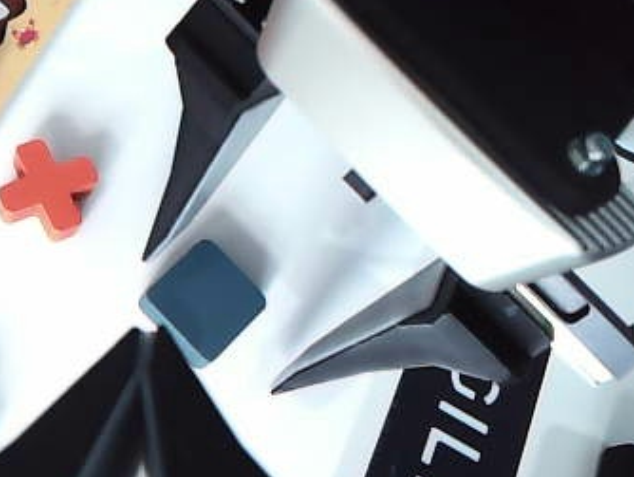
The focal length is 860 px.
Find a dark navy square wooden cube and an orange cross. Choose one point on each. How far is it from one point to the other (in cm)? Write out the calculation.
Dark navy square wooden cube: at (204, 299), depth: about 33.6 cm
Orange cross: at (48, 192), depth: about 32.1 cm
Offset in the image plane: about 7.1 cm
Depth offset = 33.6 - 32.1 = 1.5 cm
Total distance = sqrt(offset in the image plane^2 + depth offset^2) = sqrt(7.1^2 + 1.5^2) = 7.3 cm
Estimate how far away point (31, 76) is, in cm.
34.5
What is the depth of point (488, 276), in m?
0.149
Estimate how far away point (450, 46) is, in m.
0.142
